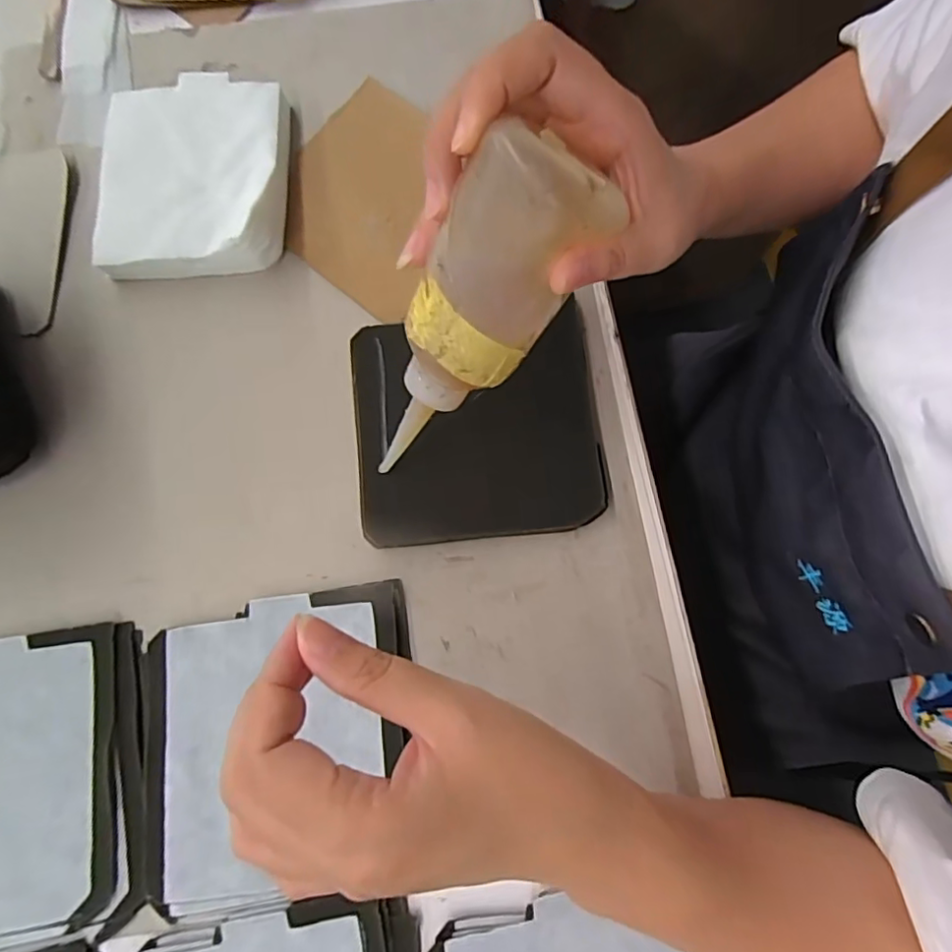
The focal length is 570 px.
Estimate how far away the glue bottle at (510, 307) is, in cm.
24.7
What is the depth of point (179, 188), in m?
0.342
